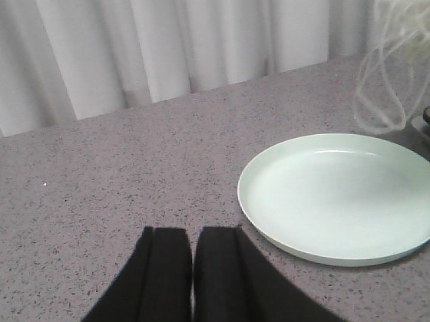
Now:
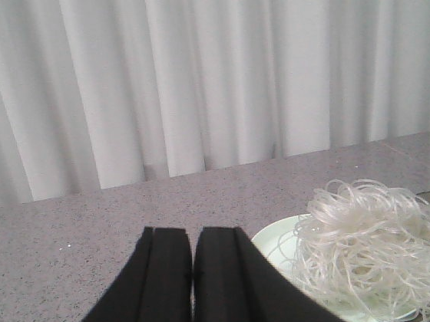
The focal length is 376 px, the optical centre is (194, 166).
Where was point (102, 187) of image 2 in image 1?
[78, 117]
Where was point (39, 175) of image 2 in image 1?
[5, 108]
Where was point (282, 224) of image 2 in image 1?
[278, 149]
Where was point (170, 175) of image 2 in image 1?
[153, 100]
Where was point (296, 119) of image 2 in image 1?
[291, 27]
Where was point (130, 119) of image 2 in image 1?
[100, 37]
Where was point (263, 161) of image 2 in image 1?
[255, 79]
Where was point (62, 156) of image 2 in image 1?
[28, 84]
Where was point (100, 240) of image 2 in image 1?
[78, 177]
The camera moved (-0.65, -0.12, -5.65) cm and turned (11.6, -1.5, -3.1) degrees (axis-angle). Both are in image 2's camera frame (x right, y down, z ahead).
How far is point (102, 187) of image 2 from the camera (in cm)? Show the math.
Match in image 1: (78, 117)
Lens distortion: small
Without the rotation = (78, 117) rotated by (-11.6, 1.5, 3.1) degrees = (90, 188)
Disparity in x = 90 - 102 = -12 px
Pixels from centre = 90 - 194 = -104 px
Depth = (focal length * move right - pixels from centre * move ahead) / disparity = (376 * (-0.65) - (-104) * (-5.65)) / (-12) = (-244.4 - 587.6) / (-12) = -832 / (-12) = 69.3 cm
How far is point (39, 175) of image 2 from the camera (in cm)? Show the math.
Match in image 1: (5, 108)
Lens distortion: small
Without the rotation = (5, 108) rotated by (-11.6, 1.5, 3.1) degrees = (21, 175)
Disparity in x = 21 - 39 = -18 px
Pixels from centre = 21 - 194 = -173 px
Depth = (focal length * move right - pixels from centre * move ahead) / disparity = (376 * (-0.65) - (-173) * (-5.65)) / (-18) = (-244.4 - 977.45) / (-18) = -1221.85 / (-18) = 67.9 cm
